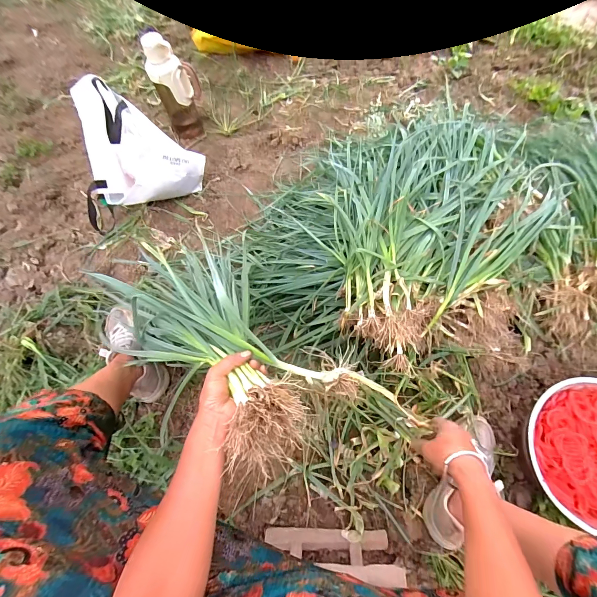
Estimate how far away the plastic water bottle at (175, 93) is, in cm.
100.5
